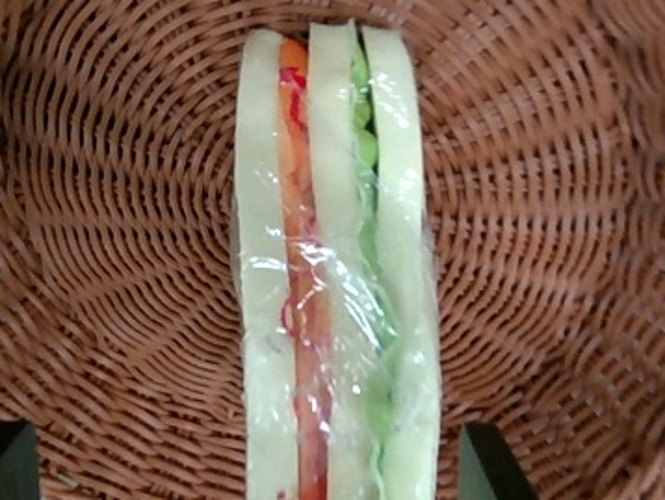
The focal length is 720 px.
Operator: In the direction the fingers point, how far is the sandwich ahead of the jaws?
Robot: 0.017 m
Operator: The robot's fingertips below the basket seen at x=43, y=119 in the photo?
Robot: Yes
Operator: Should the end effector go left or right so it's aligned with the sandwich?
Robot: Right
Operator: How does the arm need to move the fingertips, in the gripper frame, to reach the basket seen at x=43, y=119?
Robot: Left by 0.080 m, up by 0.066 m, forward by 0.101 m
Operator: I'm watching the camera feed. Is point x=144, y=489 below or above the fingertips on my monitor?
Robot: Below
